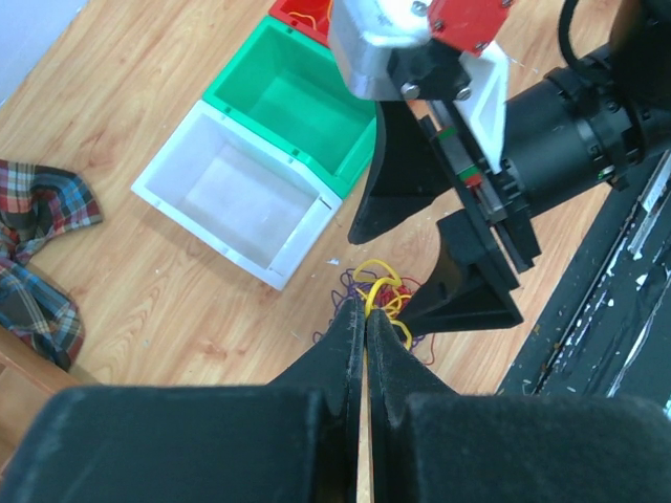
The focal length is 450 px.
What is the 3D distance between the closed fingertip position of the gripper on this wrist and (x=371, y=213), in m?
0.14

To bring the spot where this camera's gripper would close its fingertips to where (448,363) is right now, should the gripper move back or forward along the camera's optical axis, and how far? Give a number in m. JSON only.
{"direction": "forward", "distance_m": 0.335}

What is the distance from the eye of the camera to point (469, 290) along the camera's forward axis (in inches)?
8.00

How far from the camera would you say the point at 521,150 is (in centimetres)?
19.0

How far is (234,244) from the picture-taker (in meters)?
0.54

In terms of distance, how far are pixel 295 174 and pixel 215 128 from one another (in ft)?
0.38

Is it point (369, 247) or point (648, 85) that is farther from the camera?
point (369, 247)

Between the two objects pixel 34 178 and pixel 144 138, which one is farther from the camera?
pixel 144 138

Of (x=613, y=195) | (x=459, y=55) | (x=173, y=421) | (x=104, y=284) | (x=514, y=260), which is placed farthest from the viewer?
(x=104, y=284)

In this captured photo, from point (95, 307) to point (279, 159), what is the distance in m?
0.28

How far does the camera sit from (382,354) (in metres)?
0.10

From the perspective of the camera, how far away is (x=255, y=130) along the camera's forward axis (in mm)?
478

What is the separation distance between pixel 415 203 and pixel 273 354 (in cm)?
29.0

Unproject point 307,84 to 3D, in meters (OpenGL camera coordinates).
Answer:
(-0.034, 0.207, -0.565)

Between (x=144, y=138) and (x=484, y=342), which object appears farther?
(x=144, y=138)

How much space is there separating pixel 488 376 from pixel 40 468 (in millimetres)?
496

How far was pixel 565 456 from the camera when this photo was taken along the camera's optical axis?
1.20 inches

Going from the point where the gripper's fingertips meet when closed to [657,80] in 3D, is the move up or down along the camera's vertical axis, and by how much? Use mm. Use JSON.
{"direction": "up", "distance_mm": 80}

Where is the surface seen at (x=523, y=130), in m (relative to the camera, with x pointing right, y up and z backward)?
(0.081, 0.052, -0.191)

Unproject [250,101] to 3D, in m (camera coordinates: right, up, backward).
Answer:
(-0.102, 0.181, -0.555)

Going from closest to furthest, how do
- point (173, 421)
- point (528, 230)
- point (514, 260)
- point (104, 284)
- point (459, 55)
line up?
1. point (173, 421)
2. point (459, 55)
3. point (528, 230)
4. point (514, 260)
5. point (104, 284)

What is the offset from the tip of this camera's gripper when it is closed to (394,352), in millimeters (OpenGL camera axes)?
(3, -2, 50)

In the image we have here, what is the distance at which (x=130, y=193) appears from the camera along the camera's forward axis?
0.57 m

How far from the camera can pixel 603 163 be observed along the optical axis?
189 millimetres

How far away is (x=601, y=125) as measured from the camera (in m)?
0.18

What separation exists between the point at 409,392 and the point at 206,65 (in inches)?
23.75

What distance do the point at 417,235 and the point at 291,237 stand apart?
14.3 centimetres
